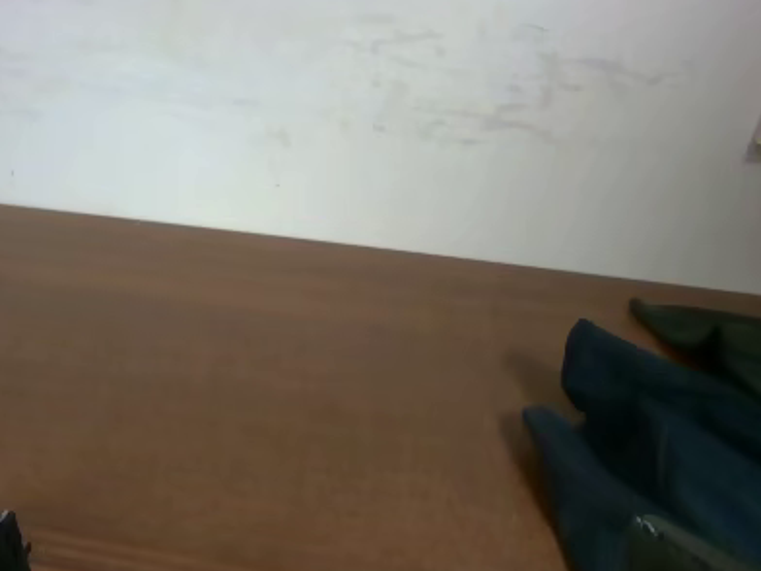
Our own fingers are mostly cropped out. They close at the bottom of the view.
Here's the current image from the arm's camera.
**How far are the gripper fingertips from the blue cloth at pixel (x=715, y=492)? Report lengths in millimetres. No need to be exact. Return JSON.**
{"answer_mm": 300}

